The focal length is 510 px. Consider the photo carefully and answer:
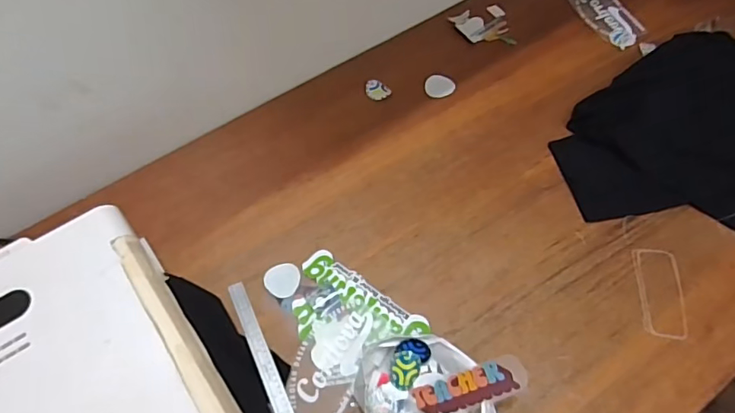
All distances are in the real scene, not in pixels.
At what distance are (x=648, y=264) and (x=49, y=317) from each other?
90.0cm

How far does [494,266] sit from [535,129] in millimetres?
317

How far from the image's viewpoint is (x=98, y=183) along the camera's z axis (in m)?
0.94

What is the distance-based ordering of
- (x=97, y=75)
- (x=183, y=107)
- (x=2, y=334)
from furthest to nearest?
1. (x=183, y=107)
2. (x=97, y=75)
3. (x=2, y=334)

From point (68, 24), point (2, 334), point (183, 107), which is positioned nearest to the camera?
point (2, 334)

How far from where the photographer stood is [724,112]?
103.3 cm

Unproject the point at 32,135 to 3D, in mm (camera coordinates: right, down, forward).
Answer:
(-552, -116, 817)

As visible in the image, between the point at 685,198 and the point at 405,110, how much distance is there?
53.9cm

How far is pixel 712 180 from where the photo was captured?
3.144 ft

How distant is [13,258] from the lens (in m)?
0.69

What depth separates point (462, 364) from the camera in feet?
2.40

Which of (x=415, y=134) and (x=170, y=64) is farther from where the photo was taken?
(x=415, y=134)

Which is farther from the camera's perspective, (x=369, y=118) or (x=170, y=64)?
(x=369, y=118)

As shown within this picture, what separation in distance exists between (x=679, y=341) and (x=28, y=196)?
111.0 centimetres

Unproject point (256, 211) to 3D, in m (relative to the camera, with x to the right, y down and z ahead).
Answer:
(-0.204, 0.009, 0.926)

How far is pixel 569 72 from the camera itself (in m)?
1.11

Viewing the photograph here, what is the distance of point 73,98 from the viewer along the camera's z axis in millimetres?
817

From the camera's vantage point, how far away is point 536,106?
105.3 cm

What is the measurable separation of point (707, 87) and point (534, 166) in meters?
0.42

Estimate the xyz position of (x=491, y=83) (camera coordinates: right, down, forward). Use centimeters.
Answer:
(26.3, -26.2, 110.2)

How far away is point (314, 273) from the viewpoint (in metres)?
0.85

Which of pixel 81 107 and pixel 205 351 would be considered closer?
pixel 205 351

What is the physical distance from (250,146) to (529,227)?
0.55 m
